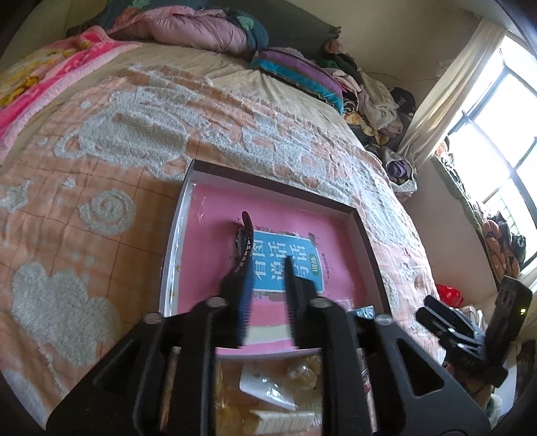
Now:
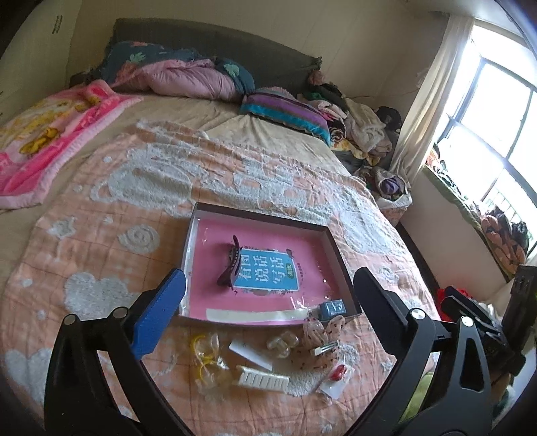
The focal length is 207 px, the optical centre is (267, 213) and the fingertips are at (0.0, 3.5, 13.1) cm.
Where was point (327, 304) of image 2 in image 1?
[358, 312]
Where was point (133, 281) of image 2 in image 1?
[95, 279]
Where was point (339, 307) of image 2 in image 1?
[370, 316]
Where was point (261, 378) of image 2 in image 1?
[282, 423]
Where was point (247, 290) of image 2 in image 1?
[260, 294]
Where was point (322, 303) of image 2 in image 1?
[351, 310]
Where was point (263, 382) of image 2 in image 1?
[285, 426]
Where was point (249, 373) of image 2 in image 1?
[268, 420]
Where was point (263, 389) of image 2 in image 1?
[284, 432]
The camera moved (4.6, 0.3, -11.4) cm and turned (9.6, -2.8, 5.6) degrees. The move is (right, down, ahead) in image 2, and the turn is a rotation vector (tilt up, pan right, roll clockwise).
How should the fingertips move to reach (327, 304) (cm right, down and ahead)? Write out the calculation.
Same point in image 1: (358, 312)
Lens distortion: too large to triangulate
Estimated depth ≈ 32.0 cm
Right of the camera ≈ 10.1 cm
Down from the camera ≈ 15.5 cm
From the fingertips = (right, down, depth) - fingertips = (10.1, 15.5, 32.0) - (0.0, 3.5, 13.1) = (10.1, 12.0, 18.9) cm
Between the fingers? no
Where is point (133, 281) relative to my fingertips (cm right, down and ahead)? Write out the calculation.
Same point in image 1: (95, 279)
Lens distortion: too large to triangulate
Estimated depth ≈ 25.0 cm
Right of the camera ≈ -20.0 cm
Down from the camera ≈ 10.1 cm
From the fingertips = (right, down, depth) - fingertips = (-20.0, 10.1, 25.0) - (0.0, 3.5, 13.1) = (-20.0, 6.6, 11.9) cm
Between the fingers? no
